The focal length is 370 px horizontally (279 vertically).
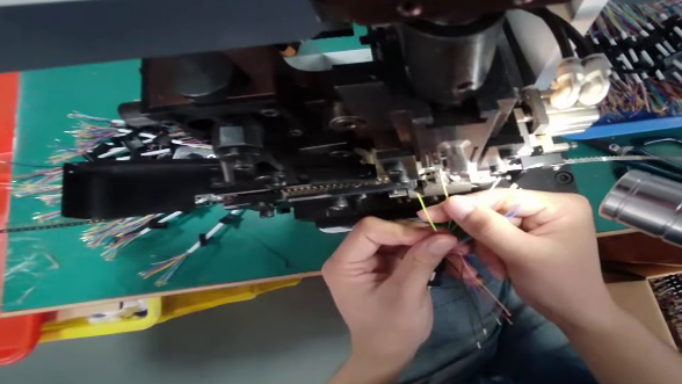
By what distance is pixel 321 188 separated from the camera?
235 millimetres

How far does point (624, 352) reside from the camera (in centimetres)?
21.0

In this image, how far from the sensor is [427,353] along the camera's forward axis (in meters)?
0.364

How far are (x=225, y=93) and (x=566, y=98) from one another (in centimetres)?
15.5

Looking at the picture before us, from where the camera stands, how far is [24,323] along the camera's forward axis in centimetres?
59.3

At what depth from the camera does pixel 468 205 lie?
0.196 meters

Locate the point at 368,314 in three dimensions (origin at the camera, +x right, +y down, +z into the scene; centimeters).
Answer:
(1.8, 10.4, 23.7)

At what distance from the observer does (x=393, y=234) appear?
0.226m

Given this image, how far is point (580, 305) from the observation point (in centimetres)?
19.0

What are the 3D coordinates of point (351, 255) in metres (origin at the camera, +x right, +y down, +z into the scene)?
(0.008, 0.054, 0.239)

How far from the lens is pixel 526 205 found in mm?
199

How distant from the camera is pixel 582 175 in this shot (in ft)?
0.992

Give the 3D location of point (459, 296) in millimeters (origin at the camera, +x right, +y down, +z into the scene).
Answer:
(122, 146, 367)
